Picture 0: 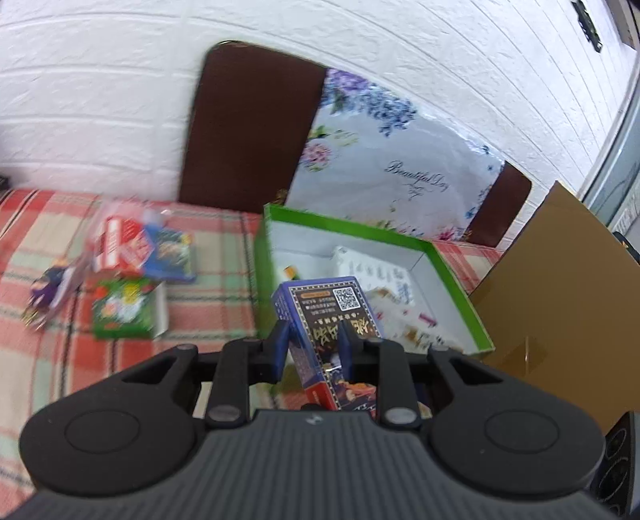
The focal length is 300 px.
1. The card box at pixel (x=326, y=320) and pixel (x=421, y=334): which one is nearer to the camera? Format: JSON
{"answer": "card box at pixel (x=326, y=320)"}
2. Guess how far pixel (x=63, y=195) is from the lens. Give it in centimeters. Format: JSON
{"answer_cm": 31.9}
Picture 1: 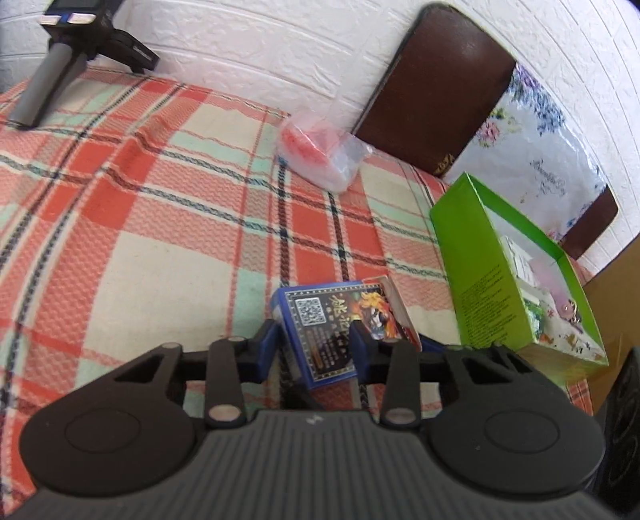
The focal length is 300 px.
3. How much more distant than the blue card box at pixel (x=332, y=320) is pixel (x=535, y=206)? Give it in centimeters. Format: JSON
{"answer_cm": 34.4}
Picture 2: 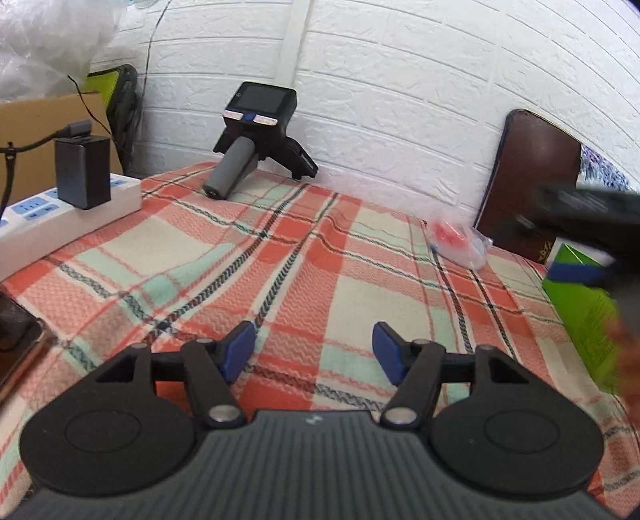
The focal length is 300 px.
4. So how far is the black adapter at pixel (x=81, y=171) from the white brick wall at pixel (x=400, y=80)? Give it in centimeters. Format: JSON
{"answer_cm": 44.8}
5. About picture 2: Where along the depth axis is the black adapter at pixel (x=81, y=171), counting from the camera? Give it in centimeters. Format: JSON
{"answer_cm": 16.4}
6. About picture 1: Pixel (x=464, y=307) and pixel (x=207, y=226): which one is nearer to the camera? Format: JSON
{"answer": "pixel (x=207, y=226)"}
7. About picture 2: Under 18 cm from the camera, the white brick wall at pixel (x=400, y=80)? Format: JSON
{"answer": false}
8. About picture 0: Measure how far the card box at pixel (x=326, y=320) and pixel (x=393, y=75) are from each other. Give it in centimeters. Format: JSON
{"answer_cm": 41.5}
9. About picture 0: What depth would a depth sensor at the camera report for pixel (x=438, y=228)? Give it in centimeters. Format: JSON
{"answer_cm": 63.5}
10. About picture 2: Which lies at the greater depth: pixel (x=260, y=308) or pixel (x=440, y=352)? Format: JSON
{"answer": "pixel (x=260, y=308)"}
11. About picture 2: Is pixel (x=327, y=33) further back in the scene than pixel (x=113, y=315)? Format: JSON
{"answer": true}
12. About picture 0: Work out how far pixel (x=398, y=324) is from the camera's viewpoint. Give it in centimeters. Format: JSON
{"answer_cm": 29.5}
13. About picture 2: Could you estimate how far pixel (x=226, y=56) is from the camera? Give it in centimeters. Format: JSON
{"answer_cm": 43.0}
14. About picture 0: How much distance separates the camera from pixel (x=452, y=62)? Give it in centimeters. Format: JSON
{"answer_cm": 39.2}
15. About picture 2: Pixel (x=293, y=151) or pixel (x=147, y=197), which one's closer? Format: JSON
{"answer": "pixel (x=147, y=197)"}
